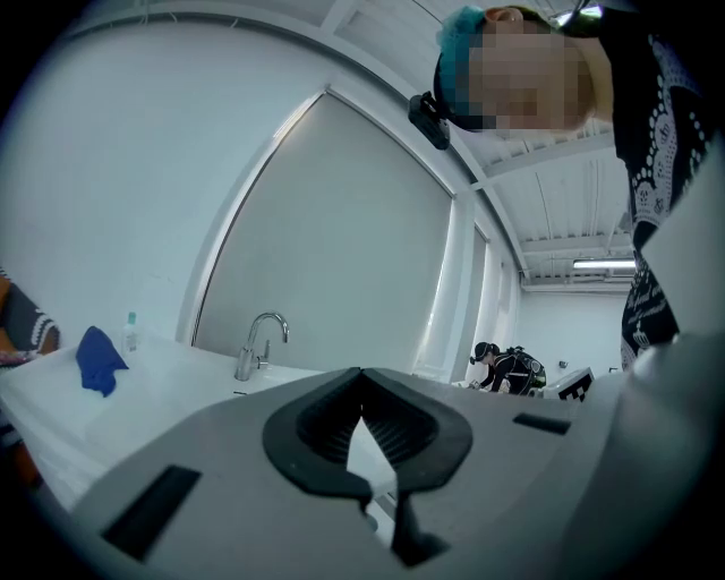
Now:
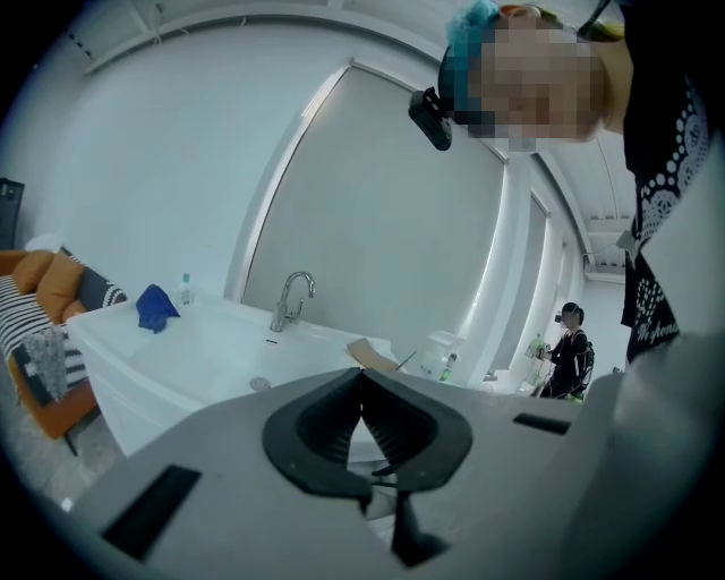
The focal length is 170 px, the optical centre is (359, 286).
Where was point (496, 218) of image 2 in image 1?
[444, 247]
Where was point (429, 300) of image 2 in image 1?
[390, 327]
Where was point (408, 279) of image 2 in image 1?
[370, 309]
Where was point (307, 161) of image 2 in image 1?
[272, 186]
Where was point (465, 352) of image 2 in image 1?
[425, 371]
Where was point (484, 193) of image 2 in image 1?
[434, 225]
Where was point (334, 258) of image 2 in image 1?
[298, 292]
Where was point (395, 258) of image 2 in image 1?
[358, 290]
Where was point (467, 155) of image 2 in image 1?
[420, 191]
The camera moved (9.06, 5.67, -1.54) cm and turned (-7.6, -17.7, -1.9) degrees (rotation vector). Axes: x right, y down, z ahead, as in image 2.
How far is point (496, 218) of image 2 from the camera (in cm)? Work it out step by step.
In image 1: (444, 247)
Lens distortion: too large to triangulate
Depth by eye ≈ 116.7 cm
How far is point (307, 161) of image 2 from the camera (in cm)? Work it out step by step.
In image 1: (272, 186)
Lens distortion: too large to triangulate
Depth by eye ≈ 77.3 cm
